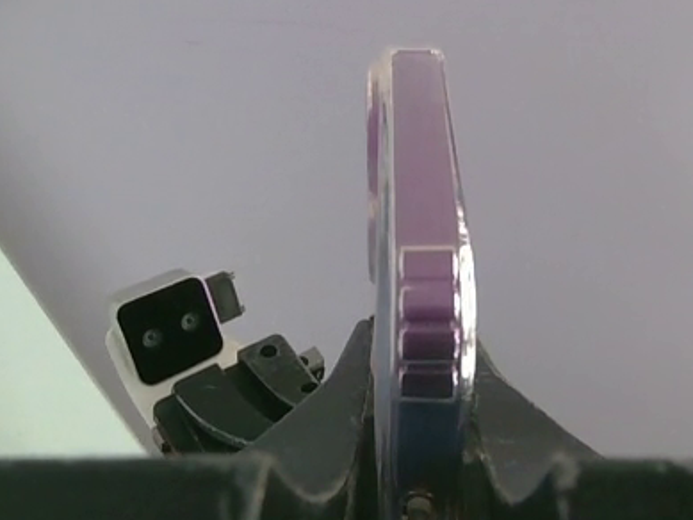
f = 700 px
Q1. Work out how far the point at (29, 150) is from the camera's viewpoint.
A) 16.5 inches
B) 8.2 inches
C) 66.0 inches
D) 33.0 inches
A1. D)

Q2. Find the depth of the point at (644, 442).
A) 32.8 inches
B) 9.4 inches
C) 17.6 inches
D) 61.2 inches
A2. A)

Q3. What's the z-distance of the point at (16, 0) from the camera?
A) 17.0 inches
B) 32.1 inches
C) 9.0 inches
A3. B)

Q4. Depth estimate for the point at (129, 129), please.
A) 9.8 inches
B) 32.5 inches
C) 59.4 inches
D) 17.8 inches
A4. B)

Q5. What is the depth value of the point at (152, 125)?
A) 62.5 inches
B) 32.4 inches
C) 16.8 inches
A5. B)

